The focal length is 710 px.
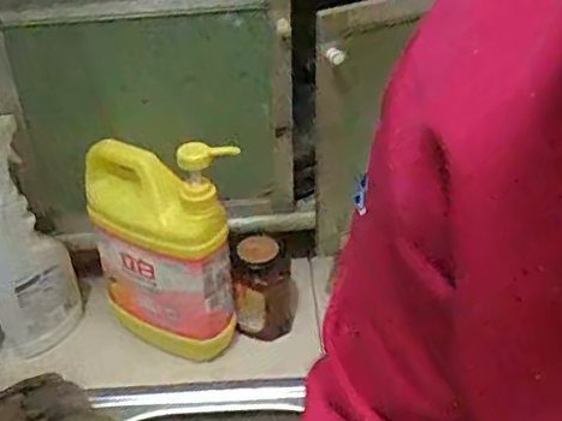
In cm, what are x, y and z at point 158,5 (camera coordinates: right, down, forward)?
(-11.0, -18.3, 62.9)

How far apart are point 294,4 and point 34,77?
248 millimetres

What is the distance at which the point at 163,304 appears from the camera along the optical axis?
0.70 meters

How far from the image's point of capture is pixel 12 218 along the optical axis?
65.9cm

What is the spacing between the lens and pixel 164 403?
0.68 m

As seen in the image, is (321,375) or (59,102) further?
(59,102)

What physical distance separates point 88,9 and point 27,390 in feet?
1.18

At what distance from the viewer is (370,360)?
41.4 cm

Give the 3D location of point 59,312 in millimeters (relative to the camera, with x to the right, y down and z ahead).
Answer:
(-236, 108, 746)

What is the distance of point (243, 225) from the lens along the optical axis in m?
0.77

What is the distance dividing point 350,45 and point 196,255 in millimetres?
230

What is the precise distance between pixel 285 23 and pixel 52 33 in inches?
8.16

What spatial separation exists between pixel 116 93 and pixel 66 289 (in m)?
0.21

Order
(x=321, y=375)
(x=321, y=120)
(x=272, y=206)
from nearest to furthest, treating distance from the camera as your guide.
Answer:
(x=321, y=375) → (x=321, y=120) → (x=272, y=206)

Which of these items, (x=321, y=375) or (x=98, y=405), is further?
(x=98, y=405)

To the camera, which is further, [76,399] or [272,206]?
[272,206]

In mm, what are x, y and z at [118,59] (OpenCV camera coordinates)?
(-153, -142, 661)

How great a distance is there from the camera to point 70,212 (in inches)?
29.61

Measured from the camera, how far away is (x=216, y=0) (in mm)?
637

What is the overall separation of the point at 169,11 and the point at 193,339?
323 mm

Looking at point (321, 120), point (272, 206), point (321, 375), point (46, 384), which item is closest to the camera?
point (321, 375)

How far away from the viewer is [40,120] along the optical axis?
26.84 inches

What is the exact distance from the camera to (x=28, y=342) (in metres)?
0.73
